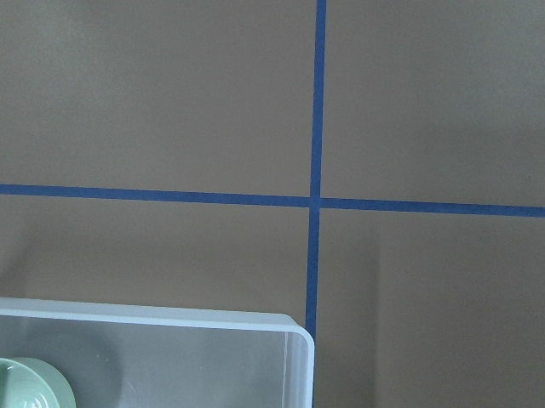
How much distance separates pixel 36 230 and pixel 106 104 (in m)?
0.141

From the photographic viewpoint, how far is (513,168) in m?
0.381

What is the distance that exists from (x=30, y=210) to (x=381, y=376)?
369 millimetres

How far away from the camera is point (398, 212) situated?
1.241 ft

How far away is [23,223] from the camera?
38.2 centimetres

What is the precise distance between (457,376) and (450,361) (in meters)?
0.015

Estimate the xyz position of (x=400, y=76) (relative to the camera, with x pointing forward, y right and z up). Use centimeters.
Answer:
(39.1, 12.6, 12.8)

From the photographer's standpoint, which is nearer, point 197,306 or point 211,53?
point 197,306

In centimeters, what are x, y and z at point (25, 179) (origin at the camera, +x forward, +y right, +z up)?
(38.7, -24.2, 2.6)

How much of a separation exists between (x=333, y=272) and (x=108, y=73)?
296 mm

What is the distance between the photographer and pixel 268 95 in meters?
0.391

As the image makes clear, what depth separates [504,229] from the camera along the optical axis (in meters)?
0.375

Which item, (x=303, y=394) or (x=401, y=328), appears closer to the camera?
(x=303, y=394)

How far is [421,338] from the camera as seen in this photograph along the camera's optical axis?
367 mm

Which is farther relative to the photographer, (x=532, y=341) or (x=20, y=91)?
(x=20, y=91)

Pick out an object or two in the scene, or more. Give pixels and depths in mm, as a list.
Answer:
- bowl (30, 386): 366 mm

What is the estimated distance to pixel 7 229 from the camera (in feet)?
1.254

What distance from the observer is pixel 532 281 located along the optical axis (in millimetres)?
370
